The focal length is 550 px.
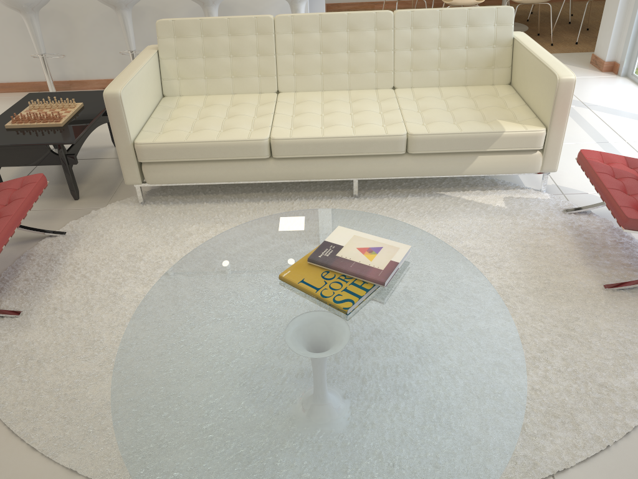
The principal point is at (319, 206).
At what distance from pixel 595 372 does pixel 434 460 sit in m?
1.06

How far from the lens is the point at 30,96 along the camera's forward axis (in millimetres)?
3945

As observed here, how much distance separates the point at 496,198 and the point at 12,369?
2639 millimetres

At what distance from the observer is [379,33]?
3.63 m

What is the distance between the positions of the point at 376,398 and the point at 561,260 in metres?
1.58

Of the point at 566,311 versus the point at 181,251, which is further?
the point at 181,251

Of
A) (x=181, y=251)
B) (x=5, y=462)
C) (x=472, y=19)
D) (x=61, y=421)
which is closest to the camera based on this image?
(x=5, y=462)

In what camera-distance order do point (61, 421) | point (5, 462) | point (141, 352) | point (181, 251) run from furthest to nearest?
1. point (181, 251)
2. point (61, 421)
3. point (5, 462)
4. point (141, 352)

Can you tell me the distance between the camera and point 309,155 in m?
3.17

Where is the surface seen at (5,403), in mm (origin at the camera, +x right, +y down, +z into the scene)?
(-1210, 758, 2132)

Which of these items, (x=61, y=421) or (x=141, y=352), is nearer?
(x=141, y=352)

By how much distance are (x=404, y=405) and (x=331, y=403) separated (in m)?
0.21

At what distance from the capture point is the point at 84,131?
3.37 meters

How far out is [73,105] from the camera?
370cm

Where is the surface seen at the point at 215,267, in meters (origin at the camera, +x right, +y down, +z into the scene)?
(-0.41, 0.24, 2.18)

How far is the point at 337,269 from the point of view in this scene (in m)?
2.06

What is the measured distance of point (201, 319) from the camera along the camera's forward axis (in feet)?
6.31

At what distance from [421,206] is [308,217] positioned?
1029 millimetres

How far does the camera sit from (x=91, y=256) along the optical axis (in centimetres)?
296

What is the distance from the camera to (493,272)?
2709mm

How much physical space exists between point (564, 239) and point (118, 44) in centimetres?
419

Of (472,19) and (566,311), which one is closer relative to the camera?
(566,311)

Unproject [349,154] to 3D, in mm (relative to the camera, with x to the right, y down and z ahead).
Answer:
(177, -301, 3165)
